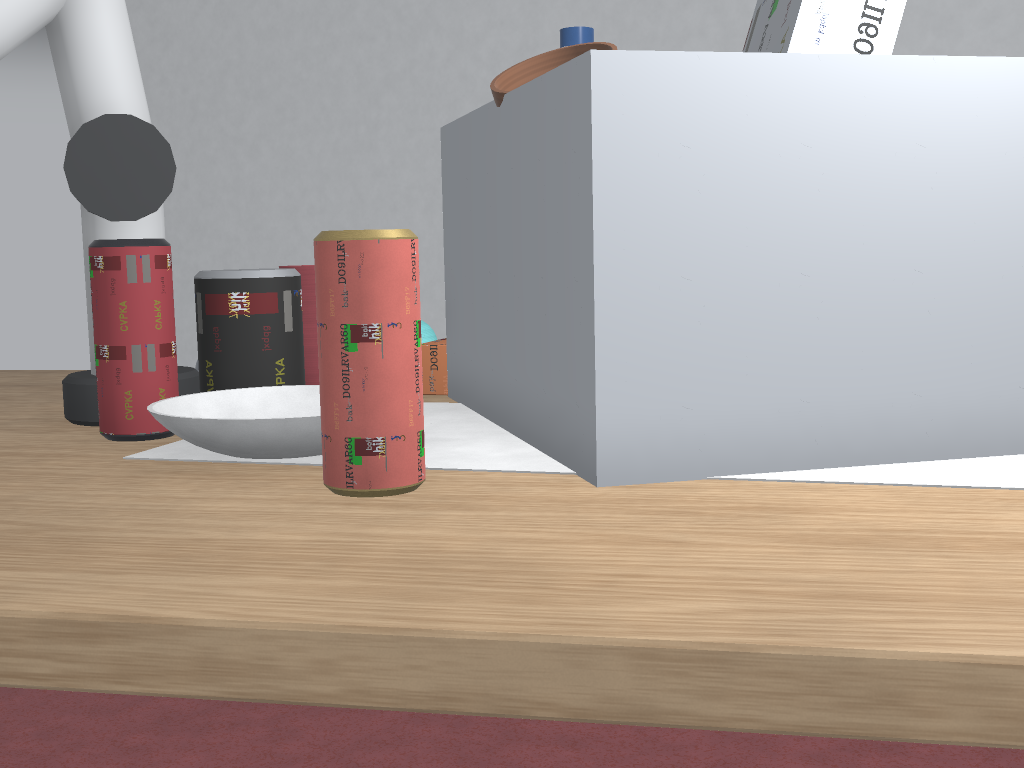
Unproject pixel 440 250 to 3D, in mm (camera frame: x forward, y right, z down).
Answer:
(5242, -308, -576)

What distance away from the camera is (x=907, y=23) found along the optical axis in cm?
418.1

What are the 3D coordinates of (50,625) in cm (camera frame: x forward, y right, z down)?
(42.9, -16.3, 8.5)

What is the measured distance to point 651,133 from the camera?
61.3 cm

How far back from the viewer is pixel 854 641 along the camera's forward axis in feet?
1.247

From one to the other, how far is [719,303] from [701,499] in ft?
0.352

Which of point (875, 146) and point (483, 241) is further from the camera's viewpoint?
point (483, 241)

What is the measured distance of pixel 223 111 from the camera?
18.927 feet

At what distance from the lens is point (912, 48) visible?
418.2 centimetres

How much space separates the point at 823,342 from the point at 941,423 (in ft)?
0.284

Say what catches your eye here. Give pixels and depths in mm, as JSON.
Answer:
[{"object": "can", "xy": [249, 328], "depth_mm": 831}]

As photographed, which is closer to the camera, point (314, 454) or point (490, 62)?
point (314, 454)

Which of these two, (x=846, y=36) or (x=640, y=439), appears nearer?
(x=640, y=439)

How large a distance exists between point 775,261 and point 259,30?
211.41 inches

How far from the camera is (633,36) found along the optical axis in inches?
184.61

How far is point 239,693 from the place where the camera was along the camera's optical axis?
0.417 meters

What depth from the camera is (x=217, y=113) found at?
5789 millimetres

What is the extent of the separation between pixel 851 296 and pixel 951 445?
10.5 centimetres
